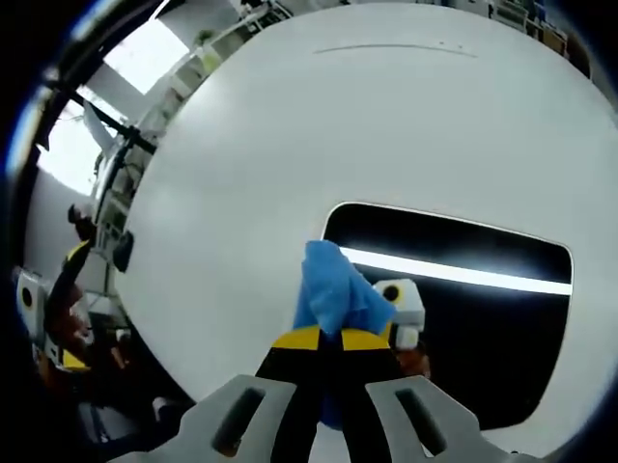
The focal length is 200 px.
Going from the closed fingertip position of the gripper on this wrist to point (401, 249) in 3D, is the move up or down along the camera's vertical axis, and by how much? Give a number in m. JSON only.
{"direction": "up", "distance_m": 0.046}

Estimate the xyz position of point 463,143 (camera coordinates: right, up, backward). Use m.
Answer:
(0.129, 0.084, -0.136)

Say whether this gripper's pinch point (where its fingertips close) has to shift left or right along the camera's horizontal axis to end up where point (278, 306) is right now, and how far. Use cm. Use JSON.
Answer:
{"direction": "left", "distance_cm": 4.5}

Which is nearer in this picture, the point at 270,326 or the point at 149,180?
the point at 270,326

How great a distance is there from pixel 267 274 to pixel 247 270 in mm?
23

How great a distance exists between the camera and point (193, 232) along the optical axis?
21.6cm

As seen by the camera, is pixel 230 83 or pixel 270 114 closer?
pixel 270 114

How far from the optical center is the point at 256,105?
0.255 meters

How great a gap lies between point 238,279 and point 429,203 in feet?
0.570

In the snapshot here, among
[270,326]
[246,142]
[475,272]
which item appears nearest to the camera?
[475,272]

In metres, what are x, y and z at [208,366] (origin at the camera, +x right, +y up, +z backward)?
(-0.120, -0.139, -0.160)

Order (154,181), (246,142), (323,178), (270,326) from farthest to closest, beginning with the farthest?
1. (154,181)
2. (246,142)
3. (323,178)
4. (270,326)

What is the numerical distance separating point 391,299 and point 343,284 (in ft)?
0.132

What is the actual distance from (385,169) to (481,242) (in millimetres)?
95

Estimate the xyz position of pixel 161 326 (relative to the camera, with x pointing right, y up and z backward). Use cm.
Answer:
(-22.5, -12.9, -20.1)

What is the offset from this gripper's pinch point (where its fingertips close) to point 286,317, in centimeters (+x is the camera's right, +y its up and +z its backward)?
(-3.8, -0.9, -2.0)

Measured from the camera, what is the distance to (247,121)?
248mm

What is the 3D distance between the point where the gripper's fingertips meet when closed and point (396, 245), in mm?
64

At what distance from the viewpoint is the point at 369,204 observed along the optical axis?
0.148 meters

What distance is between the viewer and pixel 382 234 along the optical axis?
138 mm

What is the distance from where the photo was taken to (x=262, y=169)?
0.203 meters

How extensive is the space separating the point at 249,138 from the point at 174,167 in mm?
203

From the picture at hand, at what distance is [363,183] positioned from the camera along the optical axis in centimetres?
15.8

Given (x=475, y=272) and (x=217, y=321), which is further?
(x=217, y=321)

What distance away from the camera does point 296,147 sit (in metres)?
0.195

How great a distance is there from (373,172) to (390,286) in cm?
9.2

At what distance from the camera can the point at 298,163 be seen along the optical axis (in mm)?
187
